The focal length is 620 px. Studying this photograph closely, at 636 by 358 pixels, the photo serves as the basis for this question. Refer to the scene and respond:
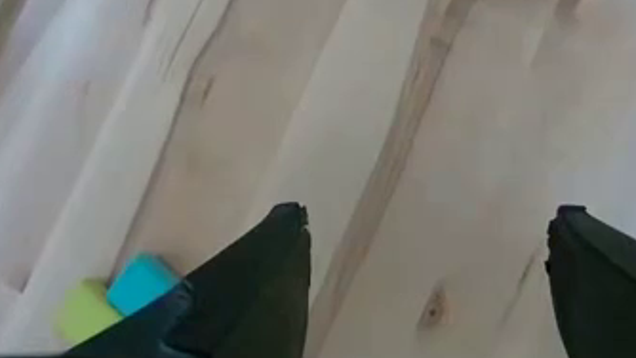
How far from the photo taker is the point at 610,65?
0.24 metres

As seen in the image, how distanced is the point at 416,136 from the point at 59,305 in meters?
0.18

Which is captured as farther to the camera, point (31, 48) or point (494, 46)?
point (31, 48)

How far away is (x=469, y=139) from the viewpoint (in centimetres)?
25.9

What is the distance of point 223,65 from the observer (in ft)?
0.97

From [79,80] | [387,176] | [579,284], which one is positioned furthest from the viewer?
[79,80]

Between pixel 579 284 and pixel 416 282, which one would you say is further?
pixel 416 282

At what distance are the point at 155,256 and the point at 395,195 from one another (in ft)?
0.38

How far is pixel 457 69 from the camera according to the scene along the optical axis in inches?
10.33

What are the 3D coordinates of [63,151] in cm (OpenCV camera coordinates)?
(-12.4, -1.4, 31.5)

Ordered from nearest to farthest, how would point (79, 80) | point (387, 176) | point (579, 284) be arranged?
point (579, 284), point (387, 176), point (79, 80)

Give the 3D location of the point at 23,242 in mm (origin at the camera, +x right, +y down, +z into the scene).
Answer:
(-142, 30, 316)

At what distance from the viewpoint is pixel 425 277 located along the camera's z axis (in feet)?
0.85

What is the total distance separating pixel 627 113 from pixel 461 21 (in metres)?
0.08

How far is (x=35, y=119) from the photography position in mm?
321

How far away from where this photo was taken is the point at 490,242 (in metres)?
0.25

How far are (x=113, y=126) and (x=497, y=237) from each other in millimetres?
189

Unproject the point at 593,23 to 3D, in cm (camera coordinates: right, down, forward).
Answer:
(11.7, -6.6, 24.7)

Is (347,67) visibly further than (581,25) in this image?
Yes

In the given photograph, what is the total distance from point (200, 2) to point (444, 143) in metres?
0.14

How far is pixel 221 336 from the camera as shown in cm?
6.5

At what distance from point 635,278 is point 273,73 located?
0.753ft

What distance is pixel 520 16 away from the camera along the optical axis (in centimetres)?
25.6
